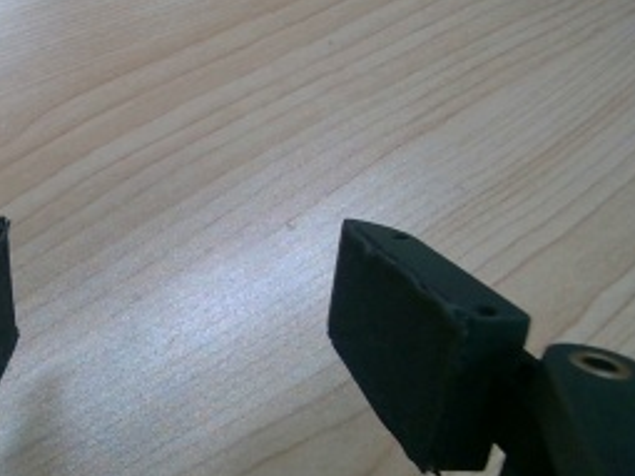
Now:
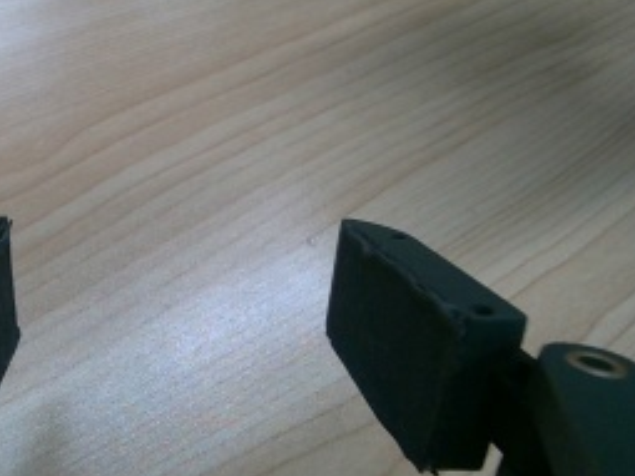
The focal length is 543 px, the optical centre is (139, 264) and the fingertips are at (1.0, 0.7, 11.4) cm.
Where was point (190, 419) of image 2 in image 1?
[162, 418]
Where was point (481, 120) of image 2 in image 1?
[469, 92]
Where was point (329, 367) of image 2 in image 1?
[310, 358]
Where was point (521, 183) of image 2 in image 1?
[511, 157]
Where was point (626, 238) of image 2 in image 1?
[621, 212]
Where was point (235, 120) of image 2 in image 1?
[211, 97]
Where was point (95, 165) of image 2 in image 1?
[62, 148]
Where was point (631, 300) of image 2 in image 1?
[626, 278]
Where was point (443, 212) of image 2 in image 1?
[430, 189]
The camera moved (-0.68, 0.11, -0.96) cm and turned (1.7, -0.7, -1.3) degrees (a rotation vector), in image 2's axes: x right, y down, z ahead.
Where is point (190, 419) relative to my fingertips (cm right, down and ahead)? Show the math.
In image 1: (162, 418)
Lens distortion: small
With the camera's turn undone = (162, 418) rotated by (-1.7, 0.7, 1.3) degrees = (165, 436)
Parallax in x = 165 - 190 = -25 px
Pixels from centre = 165 - 139 = 26 px
Depth = (focal length * move right - pixels from centre * move ahead) / parallax = (543 * (-0.68) - 26 * (-0.96)) / (-25) = (-369.24 - (-24.96)) / (-25) = -344.28 / (-25) = 13.8 cm
Right of the camera = (x - centre x) * depth / focal length = (190 - 139) * 13.8 / 543 = 1.3 cm
Down from the camera = (y - centre y) * depth / focal length = (419 - 264) * 13.8 / 543 = 3.9 cm
Offset = (right, down, depth) - fingertips = (1.3, 3.9, 13.8) - (1.0, 0.7, 11.4) = (0.3, 3.2, 2.4) cm
Between the fingers? no
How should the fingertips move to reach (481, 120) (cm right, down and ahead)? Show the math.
In image 1: (469, 92)
Lens distortion: small
With the camera's turn undone = (469, 92) rotated by (-1.7, 0.7, 1.3) degrees = (479, 116)
Parallax in y = 116 - 120 = -4 px, too small to triangulate
Depth by eye: about 19.4 cm
Right of the camera: about 12.4 cm
Down from the camera: about -5.2 cm
Offset = (right, down, depth) - fingertips = (12.4, -5.2, 19.4) - (1.0, 0.7, 11.4) = (11.4, -5.9, 8.0) cm
Between the fingers? no
